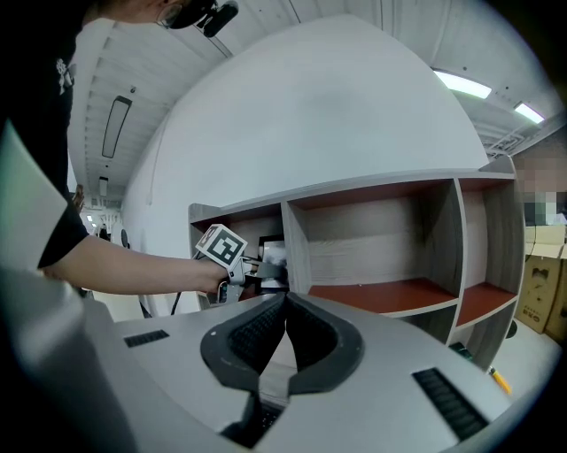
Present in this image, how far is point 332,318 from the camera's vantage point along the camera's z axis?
0.209 feet

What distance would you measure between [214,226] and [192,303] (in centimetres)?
61.7

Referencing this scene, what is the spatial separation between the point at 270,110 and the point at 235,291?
60.1 cm

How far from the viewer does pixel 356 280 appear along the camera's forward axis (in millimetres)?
295

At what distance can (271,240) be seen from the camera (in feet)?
1.201

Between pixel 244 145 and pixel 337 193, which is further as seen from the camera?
pixel 244 145

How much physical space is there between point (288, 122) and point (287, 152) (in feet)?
0.401

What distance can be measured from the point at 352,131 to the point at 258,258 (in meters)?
0.451

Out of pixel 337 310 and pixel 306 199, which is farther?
pixel 306 199

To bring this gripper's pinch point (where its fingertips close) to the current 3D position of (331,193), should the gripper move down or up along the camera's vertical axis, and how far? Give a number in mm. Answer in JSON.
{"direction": "up", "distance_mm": 109}

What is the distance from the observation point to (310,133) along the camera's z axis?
35.3 centimetres

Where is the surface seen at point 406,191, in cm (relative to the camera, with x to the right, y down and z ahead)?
(25.1, -7.1, 21.6)

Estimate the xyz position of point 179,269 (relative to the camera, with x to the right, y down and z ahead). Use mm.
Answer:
(-202, 84, 211)

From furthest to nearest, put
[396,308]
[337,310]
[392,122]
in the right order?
[392,122] → [396,308] → [337,310]

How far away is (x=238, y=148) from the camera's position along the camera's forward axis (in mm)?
460

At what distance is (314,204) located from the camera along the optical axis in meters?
0.293

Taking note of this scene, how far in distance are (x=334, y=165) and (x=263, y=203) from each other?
221 millimetres

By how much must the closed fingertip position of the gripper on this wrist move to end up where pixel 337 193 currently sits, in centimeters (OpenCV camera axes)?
(10.0, -11.0, 11.5)

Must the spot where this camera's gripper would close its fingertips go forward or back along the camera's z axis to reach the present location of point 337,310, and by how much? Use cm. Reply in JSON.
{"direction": "back", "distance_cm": 3.2}

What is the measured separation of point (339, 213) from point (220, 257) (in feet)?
0.931

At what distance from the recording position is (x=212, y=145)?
533 millimetres

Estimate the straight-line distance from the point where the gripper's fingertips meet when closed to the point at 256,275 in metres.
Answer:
0.178

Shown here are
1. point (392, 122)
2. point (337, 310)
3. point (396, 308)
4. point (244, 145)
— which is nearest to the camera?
point (337, 310)

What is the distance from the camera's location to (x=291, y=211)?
0.253 m

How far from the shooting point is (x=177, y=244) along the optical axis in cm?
61.9

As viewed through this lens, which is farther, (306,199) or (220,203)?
(220,203)

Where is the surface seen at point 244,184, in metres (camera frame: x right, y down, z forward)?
(-0.136, -0.141, 0.436)
